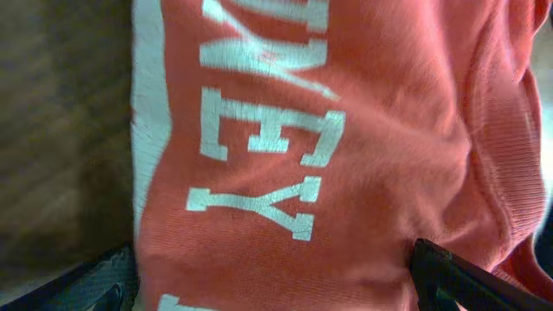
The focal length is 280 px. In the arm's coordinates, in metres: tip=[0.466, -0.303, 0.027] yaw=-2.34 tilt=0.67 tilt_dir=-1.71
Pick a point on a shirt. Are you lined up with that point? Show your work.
Shirt: pixel (346, 173)
Where the gripper would land, going straight down: (274, 255)
Offset right in the image ~ 0.019 m
Offset up in the image ~ 0.028 m
Image right, in the arm's axes = (cos(yaw), sin(yaw)) = (cos(-2.34), sin(-2.34)) = (-0.696, -0.718)
Image up, in the arm's axes = (-sin(yaw), cos(yaw)) = (0.718, -0.696)
Move = offset right * image right + offset up * image up = 0.019 * (-0.696, -0.718) + 0.028 * (0.718, -0.696) = (0.007, -0.033) m
Target = tip + move = (0.466, -0.303) + (0.007, -0.033) = (0.473, -0.336) m
Distance to move = sqrt(0.007**2 + (-0.033)**2) = 0.034 m
Lined up (within 0.02 m)? 0.034 >= 0.02, so no
